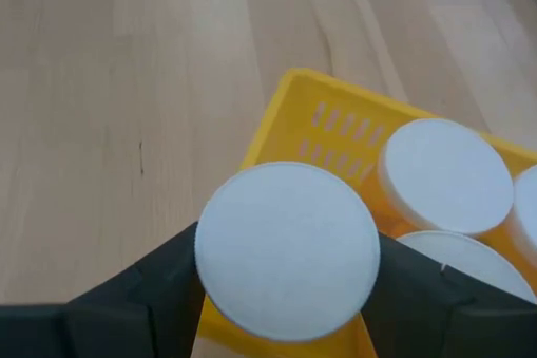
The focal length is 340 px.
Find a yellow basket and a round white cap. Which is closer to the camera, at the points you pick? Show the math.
Yellow basket: pixel (329, 125), depth ≈ 15.7 cm
Round white cap: pixel (458, 251), depth ≈ 10.4 cm
Depths: 10.4 < 15.7
Closer to the camera: round white cap
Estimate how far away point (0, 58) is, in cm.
20.6
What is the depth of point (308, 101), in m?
0.151
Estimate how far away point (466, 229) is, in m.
0.107
